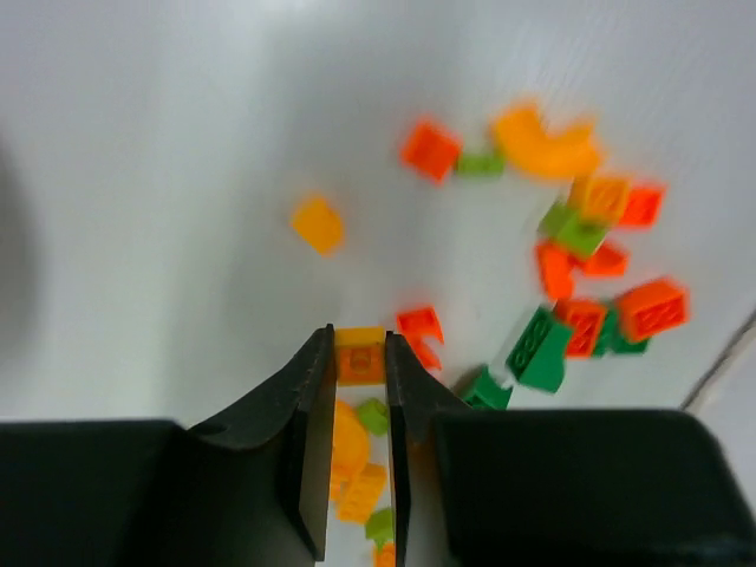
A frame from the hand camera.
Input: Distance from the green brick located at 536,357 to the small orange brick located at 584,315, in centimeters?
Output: 2.6 cm.
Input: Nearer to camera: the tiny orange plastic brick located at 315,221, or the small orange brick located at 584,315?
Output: The tiny orange plastic brick.
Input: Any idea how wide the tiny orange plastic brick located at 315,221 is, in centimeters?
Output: 1.4 cm.
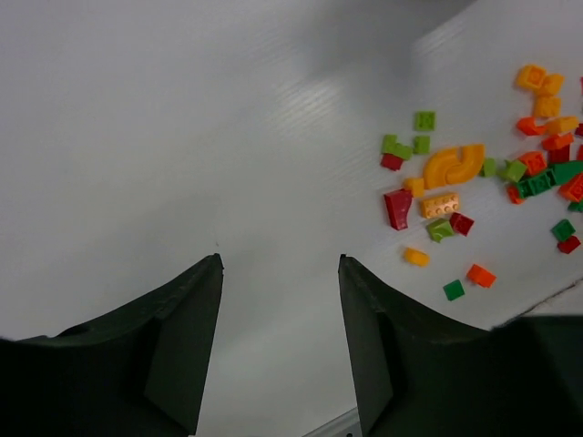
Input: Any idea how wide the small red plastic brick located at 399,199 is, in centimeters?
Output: 1.9 cm.
